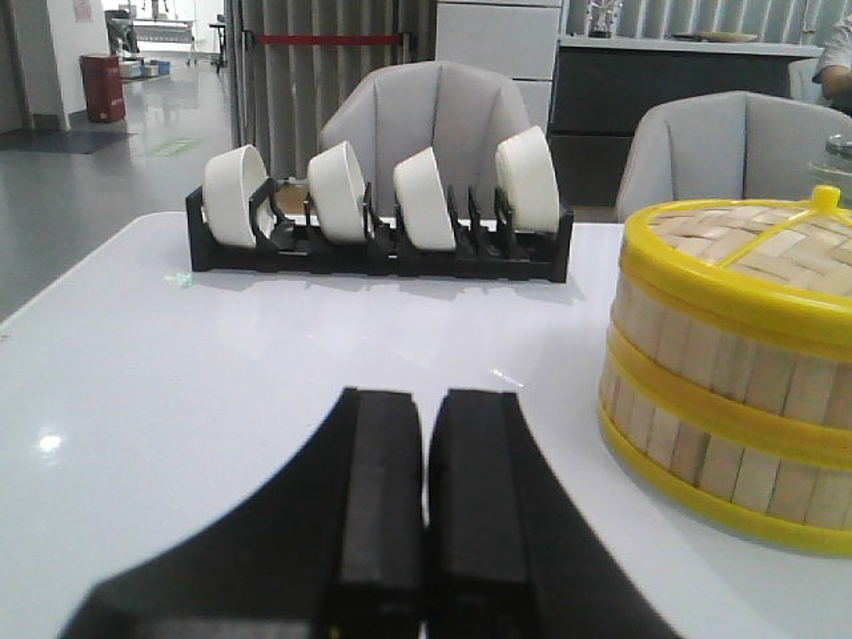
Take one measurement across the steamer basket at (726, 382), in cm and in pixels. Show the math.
Physical size ≈ 19.5 cm
Opposite edges: (725, 201), (725, 522)
Apparent size = 522 − 201 = 321 px
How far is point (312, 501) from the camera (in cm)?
8.1
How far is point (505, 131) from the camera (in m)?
1.432
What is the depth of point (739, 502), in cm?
36.2
